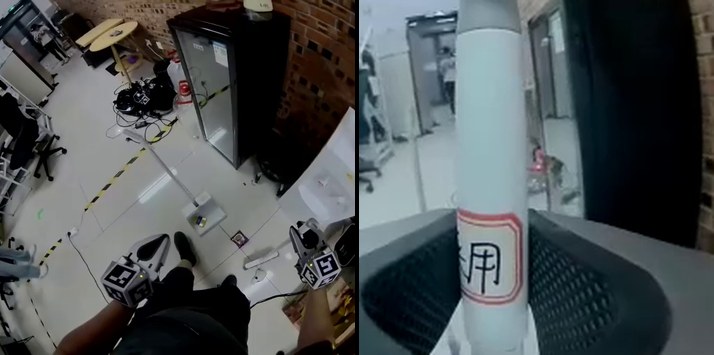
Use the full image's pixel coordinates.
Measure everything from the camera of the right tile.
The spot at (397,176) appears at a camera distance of 2.65 metres.
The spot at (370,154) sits 2.72 metres from the camera.
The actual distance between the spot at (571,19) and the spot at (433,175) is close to 2.36 metres.
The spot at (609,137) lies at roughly 0.68 metres from the camera.
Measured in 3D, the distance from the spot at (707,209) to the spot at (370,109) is 2.94 metres.
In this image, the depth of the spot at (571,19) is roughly 0.55 metres.
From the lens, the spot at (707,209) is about 0.90 metres away.
